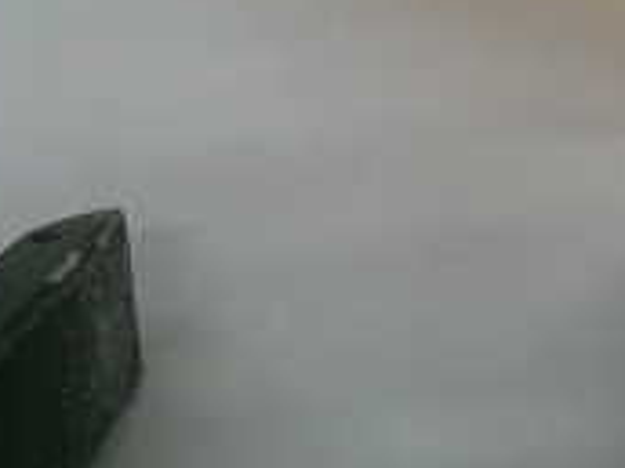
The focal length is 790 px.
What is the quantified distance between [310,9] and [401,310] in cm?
5.4

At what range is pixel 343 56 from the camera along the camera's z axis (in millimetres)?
125

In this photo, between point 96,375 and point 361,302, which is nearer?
point 96,375

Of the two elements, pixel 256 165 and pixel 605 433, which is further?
pixel 256 165

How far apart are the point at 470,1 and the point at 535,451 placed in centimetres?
7.3

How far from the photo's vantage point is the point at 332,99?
0.399ft

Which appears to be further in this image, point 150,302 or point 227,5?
point 227,5

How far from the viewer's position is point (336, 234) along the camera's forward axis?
0.367 feet

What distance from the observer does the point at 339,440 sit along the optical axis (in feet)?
0.326

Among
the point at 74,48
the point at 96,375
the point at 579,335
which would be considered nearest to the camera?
the point at 96,375

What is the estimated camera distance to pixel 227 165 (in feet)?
0.387

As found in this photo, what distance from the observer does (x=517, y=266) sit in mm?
108

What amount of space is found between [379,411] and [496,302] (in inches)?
0.85

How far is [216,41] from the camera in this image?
0.128 m

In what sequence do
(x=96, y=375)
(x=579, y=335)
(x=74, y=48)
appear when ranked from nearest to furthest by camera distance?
(x=96, y=375), (x=579, y=335), (x=74, y=48)

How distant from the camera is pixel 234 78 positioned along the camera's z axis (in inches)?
4.90

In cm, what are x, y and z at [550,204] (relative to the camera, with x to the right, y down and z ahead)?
(3.4, -0.4, 11.1)

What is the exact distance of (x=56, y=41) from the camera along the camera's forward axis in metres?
0.130

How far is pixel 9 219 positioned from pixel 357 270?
51mm

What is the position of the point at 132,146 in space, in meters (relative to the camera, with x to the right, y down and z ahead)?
(-0.027, -0.013, 0.120)

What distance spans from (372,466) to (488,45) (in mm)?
68

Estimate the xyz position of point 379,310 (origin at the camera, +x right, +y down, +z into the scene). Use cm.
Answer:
(0.9, 1.0, 10.6)

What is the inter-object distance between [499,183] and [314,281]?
0.031 meters
